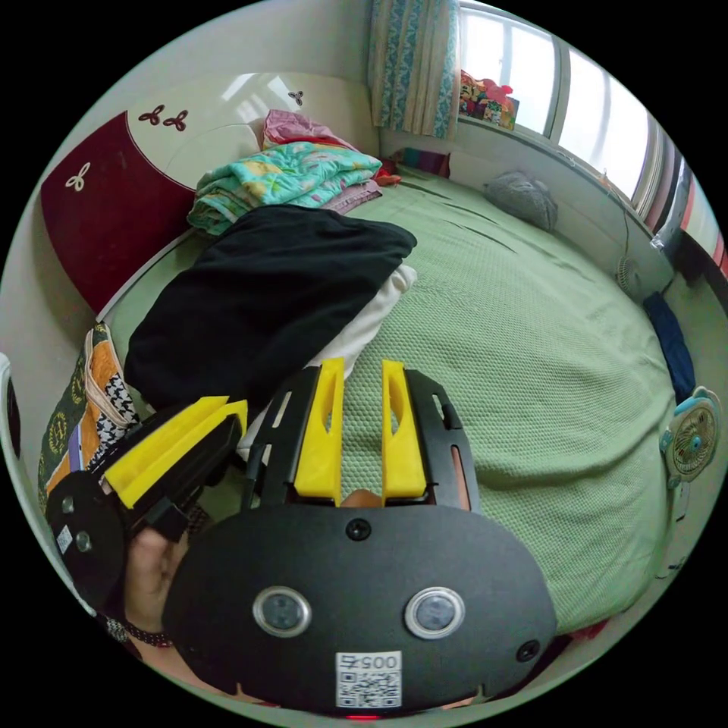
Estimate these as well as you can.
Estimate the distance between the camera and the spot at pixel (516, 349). 29.2 cm.
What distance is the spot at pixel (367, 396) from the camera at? 24.7 cm.
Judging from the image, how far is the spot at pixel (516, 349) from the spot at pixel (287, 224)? 38.4 cm.
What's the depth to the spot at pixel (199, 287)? 17.4 cm.
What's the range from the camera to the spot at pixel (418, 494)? 5.9 cm.
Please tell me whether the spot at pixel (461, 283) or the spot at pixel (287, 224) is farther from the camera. The spot at pixel (461, 283).
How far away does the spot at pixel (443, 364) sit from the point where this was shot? 27.5 cm.
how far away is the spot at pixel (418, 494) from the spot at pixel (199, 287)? 26.0 cm.
